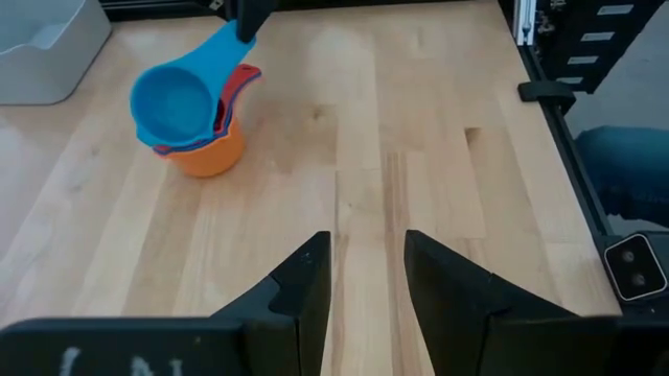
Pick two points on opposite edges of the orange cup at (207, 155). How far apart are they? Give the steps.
True size ≈ 7.1 cm
Endpoints: (181, 170), (243, 136)
Apparent size = sqrt((243 - 181)^2 + (170 - 136)^2) = 71 px
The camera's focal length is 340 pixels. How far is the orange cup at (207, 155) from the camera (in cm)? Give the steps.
Distance from the camera = focal length * true size / apparent size = 340 * 7.1 / 71 = 34.0 cm
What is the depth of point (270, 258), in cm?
31.0
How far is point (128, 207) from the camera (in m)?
0.351
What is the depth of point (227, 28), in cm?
31.0
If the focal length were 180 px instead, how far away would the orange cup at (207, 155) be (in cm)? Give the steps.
Distance from the camera = focal length * true size / apparent size = 180 * 7.1 / 71 = 18.0 cm
